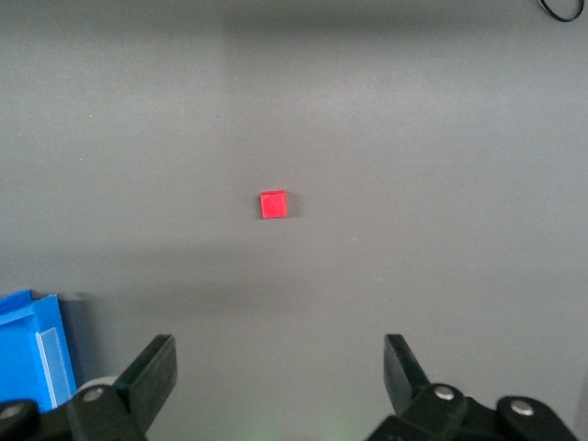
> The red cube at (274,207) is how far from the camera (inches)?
21.5
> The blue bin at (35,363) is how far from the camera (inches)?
21.6
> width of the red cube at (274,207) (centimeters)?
3.8
